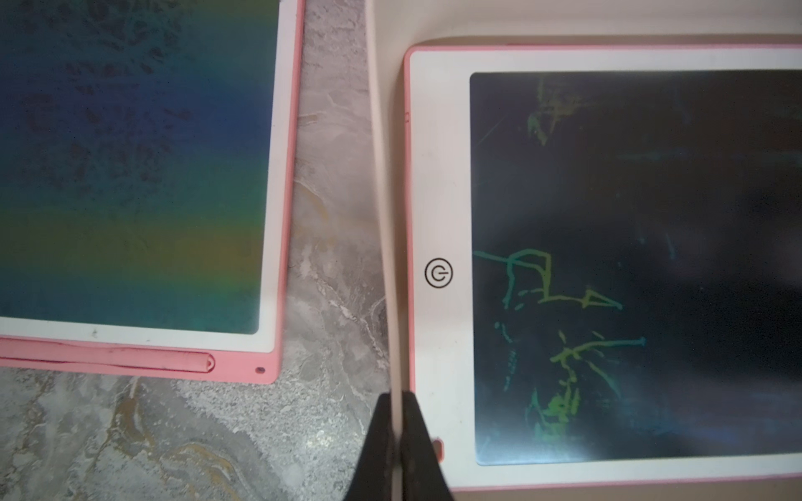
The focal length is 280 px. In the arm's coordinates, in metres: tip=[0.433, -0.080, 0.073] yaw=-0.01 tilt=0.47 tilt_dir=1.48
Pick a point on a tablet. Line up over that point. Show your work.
Tablet: pixel (605, 169)
Going straight down, the gripper lands at: (395, 361)
Offset right in the picture ≈ 0.097 m
Offset up in the picture ≈ 0.083 m
Picture right, in the arm's axes = (cos(yaw), sin(yaw)) = (cos(-0.01), sin(-0.01)) = (1.000, -0.010)
Picture up, in the arm's axes = (-sin(yaw), cos(yaw)) = (0.010, 1.000)
Move = offset right × picture right + offset up × picture up = 0.097 × (1.000, -0.010) + 0.083 × (0.010, 1.000) = (0.098, 0.082) m
Target = tip + move = (0.433, -0.080) + (0.098, 0.082) = (0.531, 0.002) m
Distance to move = √(0.098² + 0.082²) = 0.128 m
Lined up already (within 0.02 m)? 0.128 ≥ 0.02, so no
